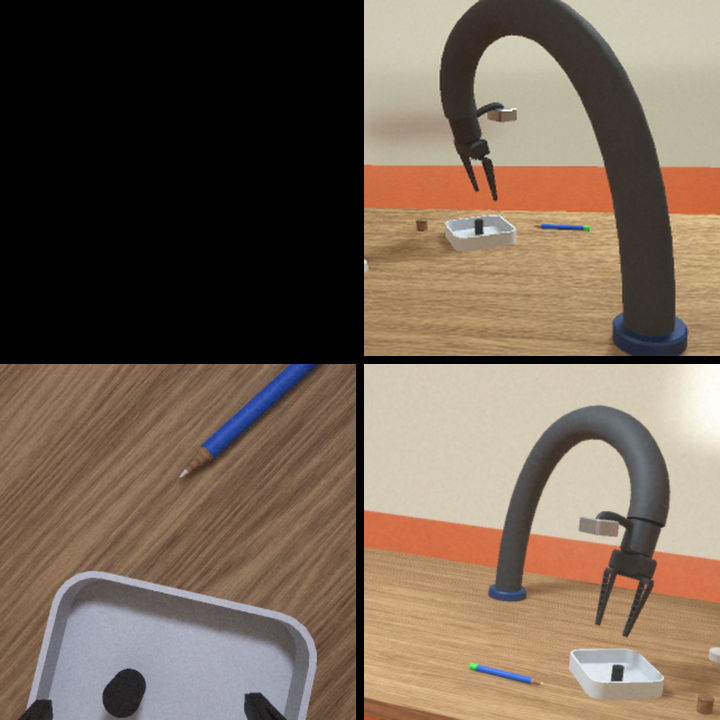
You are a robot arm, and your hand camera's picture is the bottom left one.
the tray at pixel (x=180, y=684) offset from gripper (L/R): Right 2cm.
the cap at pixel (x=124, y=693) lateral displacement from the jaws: Left 1cm.
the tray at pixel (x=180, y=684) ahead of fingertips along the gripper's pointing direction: 8cm.
